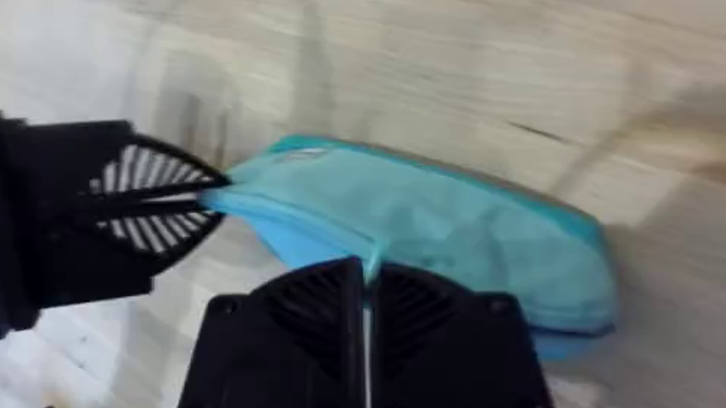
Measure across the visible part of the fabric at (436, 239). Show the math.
Physical span: about 21.0 cm
Edges: (235, 167), (617, 305)
Span in the image = sqrt((617 - 235)^2 + (305 - 167)^2) = 406 px
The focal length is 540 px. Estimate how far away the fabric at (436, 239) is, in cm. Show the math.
Depth = focal length * physical span / span in the image = 540 * 21.0 / 406 = 27.9 cm
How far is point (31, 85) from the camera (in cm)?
49.9
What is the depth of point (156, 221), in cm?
28.5
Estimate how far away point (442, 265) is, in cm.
22.2
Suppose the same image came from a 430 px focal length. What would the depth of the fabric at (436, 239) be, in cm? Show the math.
Depth = focal length * physical span / span in the image = 430 * 21.0 / 406 = 22.2 cm
